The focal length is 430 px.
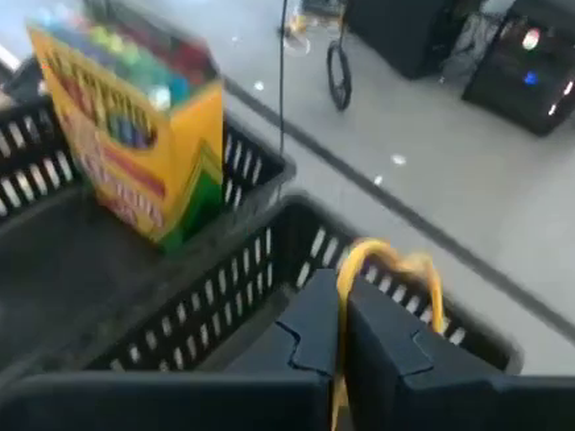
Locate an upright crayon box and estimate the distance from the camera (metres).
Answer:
(128, 119), 0.155 metres

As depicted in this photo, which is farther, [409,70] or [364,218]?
[409,70]

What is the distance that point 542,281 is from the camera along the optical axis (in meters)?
1.519

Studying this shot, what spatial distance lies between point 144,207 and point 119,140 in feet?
0.119

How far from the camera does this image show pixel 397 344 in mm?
67

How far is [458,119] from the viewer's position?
2040mm

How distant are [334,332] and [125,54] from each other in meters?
0.129

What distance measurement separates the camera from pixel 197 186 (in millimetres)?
180

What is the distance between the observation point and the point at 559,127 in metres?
2.133

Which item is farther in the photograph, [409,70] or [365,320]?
[409,70]

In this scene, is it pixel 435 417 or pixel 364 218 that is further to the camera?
pixel 364 218

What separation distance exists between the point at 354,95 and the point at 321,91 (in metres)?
0.159

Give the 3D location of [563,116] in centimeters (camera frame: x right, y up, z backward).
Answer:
(132.9, 47.5, -199.4)

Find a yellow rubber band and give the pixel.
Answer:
(392,256)

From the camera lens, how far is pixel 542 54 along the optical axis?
188.0 cm

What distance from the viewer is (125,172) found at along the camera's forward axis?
0.184m

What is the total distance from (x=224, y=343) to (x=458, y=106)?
2192mm

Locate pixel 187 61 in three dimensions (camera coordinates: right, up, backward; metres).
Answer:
(-0.036, 0.055, -0.154)

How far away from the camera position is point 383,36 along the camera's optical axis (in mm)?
2194
